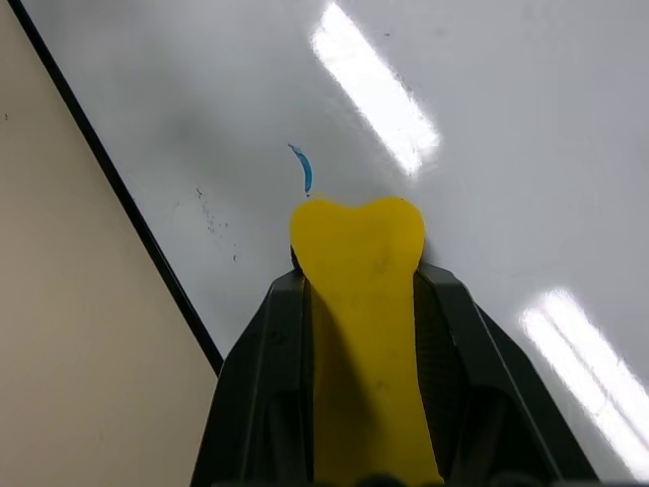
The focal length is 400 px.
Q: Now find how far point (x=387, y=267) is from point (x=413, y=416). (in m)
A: approx. 0.033m
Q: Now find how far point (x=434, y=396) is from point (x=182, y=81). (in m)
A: approx. 0.112m
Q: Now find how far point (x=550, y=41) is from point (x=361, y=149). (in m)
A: approx. 0.058m
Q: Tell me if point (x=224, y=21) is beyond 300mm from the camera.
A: nope
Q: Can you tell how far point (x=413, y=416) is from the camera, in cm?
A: approx. 8.6cm
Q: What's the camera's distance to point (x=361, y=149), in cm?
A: approx. 11.3cm
